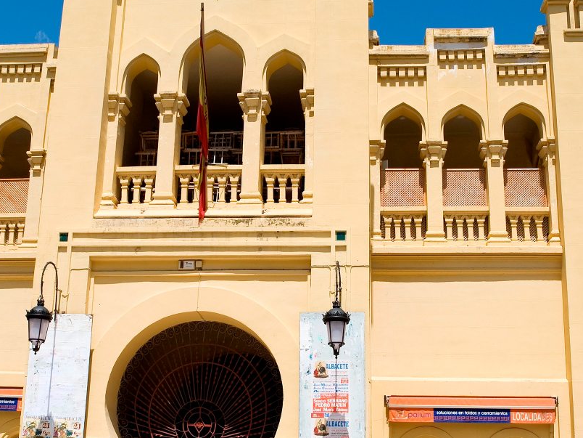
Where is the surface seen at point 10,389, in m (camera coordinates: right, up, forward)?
(-4.81, -2.92, 15.56)

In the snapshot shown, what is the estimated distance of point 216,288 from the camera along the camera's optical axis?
14.8m

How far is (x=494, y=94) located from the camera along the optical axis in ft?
53.7

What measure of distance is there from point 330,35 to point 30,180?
6156 mm

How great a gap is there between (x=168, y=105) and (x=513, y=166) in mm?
6939

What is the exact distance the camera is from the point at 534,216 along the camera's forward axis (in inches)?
627

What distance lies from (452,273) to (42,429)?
7.16 meters

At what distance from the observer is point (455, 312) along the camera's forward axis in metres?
15.4

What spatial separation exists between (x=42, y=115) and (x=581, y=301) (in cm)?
1013

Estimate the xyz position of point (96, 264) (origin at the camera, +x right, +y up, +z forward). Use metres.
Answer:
(-3.25, -0.76, 15.18)

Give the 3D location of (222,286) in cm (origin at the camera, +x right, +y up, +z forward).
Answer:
(-112, -110, 1487)

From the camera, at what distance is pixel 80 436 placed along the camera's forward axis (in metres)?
14.2

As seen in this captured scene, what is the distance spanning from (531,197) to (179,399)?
702 centimetres

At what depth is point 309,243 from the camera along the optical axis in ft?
48.2

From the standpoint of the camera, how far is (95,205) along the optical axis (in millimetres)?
15449

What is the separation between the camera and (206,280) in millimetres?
14940

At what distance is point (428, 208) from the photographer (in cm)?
1602

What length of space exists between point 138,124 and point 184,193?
10.2 feet
